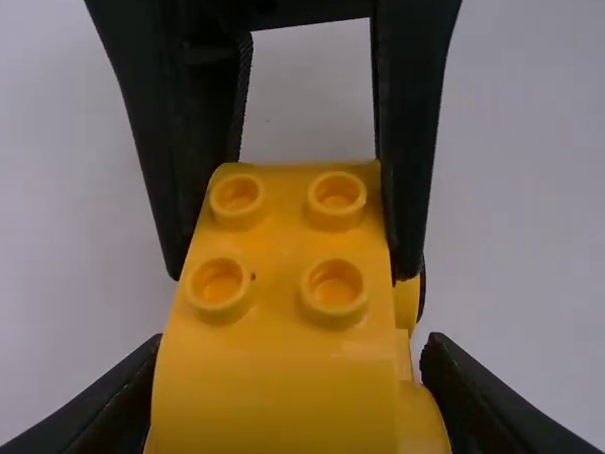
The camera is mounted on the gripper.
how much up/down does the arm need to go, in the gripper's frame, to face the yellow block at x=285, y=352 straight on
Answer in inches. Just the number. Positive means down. -1.2
